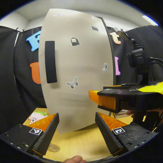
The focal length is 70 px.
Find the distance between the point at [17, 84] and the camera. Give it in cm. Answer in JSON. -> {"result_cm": 64.1}
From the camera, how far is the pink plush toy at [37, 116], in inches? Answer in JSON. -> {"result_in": 18.0}
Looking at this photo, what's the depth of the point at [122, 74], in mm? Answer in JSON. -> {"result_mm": 909}
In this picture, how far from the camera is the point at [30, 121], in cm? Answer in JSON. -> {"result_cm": 39.9}
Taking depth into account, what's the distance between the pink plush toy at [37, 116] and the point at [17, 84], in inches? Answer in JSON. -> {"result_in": 22.0}
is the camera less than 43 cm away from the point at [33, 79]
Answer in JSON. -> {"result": false}
